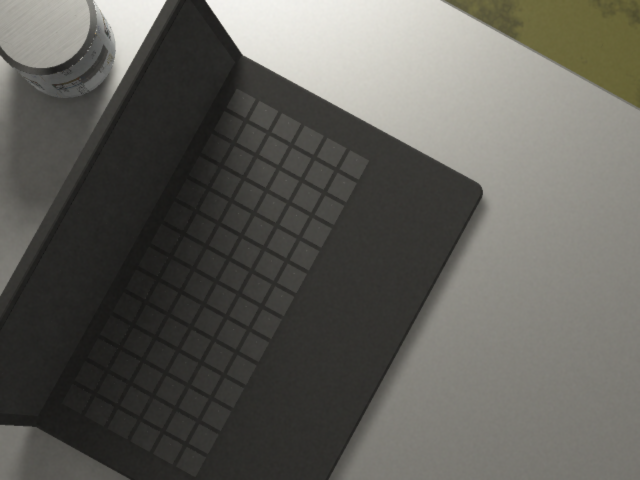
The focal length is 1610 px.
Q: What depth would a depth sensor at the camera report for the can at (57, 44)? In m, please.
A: about 1.09 meters
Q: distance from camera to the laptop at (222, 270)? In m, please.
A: about 1.18 meters
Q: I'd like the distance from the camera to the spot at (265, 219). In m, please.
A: about 1.18 meters
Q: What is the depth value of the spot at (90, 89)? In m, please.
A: about 1.19 meters
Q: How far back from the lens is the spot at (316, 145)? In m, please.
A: about 1.18 meters
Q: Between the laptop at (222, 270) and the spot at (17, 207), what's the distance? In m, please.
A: about 0.16 meters
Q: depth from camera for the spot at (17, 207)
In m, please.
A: about 1.19 meters
